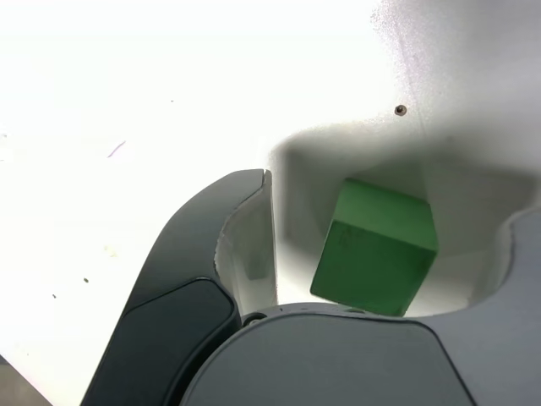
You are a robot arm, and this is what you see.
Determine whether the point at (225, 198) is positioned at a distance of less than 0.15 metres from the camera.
yes
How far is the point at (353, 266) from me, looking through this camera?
0.131 metres
